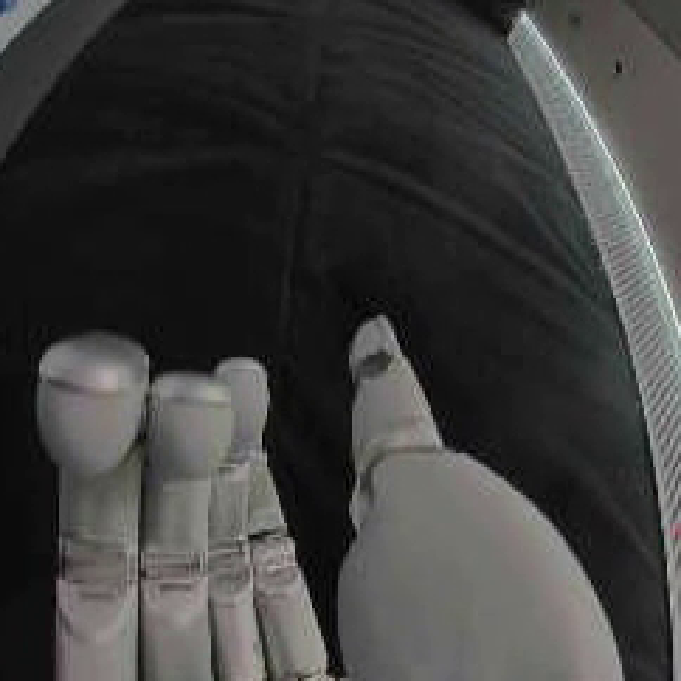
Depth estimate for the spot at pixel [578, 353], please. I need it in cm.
108.5 cm
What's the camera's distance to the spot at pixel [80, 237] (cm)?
68.2 cm
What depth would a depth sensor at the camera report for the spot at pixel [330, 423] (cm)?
69.2 cm
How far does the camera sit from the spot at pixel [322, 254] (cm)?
84.7 cm
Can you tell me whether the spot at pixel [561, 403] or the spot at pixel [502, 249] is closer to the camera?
The spot at pixel [561, 403]
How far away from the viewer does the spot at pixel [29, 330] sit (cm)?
56.5 cm
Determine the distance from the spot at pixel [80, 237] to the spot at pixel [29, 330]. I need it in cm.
19.3 cm
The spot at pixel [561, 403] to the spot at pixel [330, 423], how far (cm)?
68.1 cm
